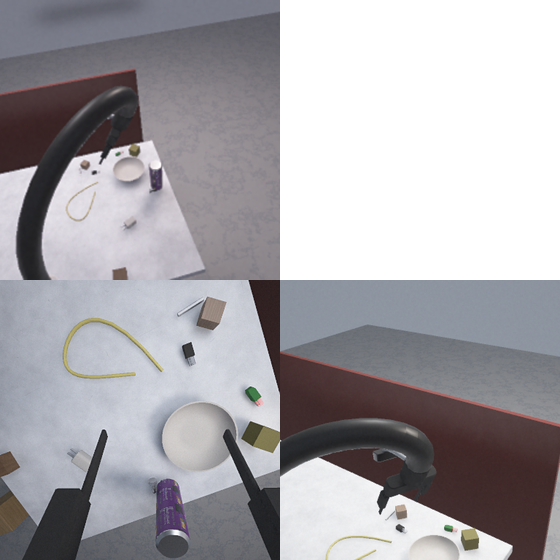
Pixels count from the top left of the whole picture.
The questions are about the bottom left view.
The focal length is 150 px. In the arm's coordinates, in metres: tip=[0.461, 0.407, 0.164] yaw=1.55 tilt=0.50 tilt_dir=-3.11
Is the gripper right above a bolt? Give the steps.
Bolt: pixel (152, 482)
Spot straight below the gripper: (161, 404)
Error right in the picture ≈ -0.018 m
Error up in the picture ≈ -0.168 m
Picture right, in the arm's axes = (cos(yaw), sin(yaw)) = (cos(1.55), sin(1.55)) = (0.021, 1.000)
Picture up, in the arm's axes = (-sin(yaw), cos(yaw)) = (-1.000, 0.021)
Move = error right * picture right + error up * picture up = -0.018 * (0.021, 1.000) + (-0.168) * (-1.000, 0.021) = (0.168, -0.022) m
Goal = tip + move = (0.461, 0.407) + (0.168, -0.022) = (0.629, 0.385) m
Length of the move = sqrt(0.168^2 + (-0.022)^2) = 0.169 m
Lined up (within 0.02 m)? 0.169 >= 0.02, so no
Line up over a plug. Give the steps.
Plug: pixel (189, 353)
Spot straight below the gripper: (161, 404)
Error right in the picture ≈ 0.049 m
Error up in the picture ≈ 0.096 m
Picture right, in the arm's axes = (cos(yaw), sin(yaw)) = (cos(1.55), sin(1.55)) = (0.021, 1.000)
Picture up, in the arm's axes = (-sin(yaw), cos(yaw)) = (-1.000, 0.021)
Move = error right * picture right + error up * picture up = 0.049 * (0.021, 1.000) + 0.096 * (-1.000, 0.021) = (-0.095, 0.051) m
Goal = tip + move = (0.461, 0.407) + (-0.095, 0.051) = (0.366, 0.458) m
Length of the move = sqrt((-0.095)^2 + 0.051^2) = 0.108 m
Lined up before moving (within 0.02 m)? 0.108 >= 0.02, so no
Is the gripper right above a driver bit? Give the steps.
Driver bit: pixel (190, 307)
Spot straight below the gripper: (161, 404)
Error right in the picture ≈ 0.049 m
Error up in the picture ≈ 0.172 m
Picture right, in the arm's axes = (cos(yaw), sin(yaw)) = (cos(1.55), sin(1.55)) = (0.021, 1.000)
Picture up, in the arm's axes = (-sin(yaw), cos(yaw)) = (-1.000, 0.021)
Move = error right * picture right + error up * picture up = 0.049 * (0.021, 1.000) + 0.172 * (-1.000, 0.021) = (-0.171, 0.053) m
Goal = tip + move = (0.461, 0.407) + (-0.171, 0.053) = (0.290, 0.460) m
Length of the move = sqrt((-0.171)^2 + 0.053^2) = 0.179 m
Lined up (within 0.02 m)? 0.179 >= 0.02, so no
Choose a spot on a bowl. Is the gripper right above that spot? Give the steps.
Bowl: pixel (198, 436)
Spot straight below the gripper: (161, 404)
Error right in the picture ≈ 0.079 m
Error up in the picture ≈ -0.066 m
Picture right, in the arm's axes = (cos(yaw), sin(yaw)) = (cos(1.55), sin(1.55)) = (0.021, 1.000)
Picture up, in the arm's axes = (-sin(yaw), cos(yaw)) = (-1.000, 0.021)
Move = error right * picture right + error up * picture up = 0.079 * (0.021, 1.000) + (-0.066) * (-1.000, 0.021) = (0.068, 0.078) m
Goal = tip + move = (0.461, 0.407) + (0.068, 0.078) = (0.529, 0.485) m
Length of the move = sqrt(0.068^2 + 0.078^2) = 0.103 m
Lined up (within 0.02 m)? 0.103 >= 0.02, so no
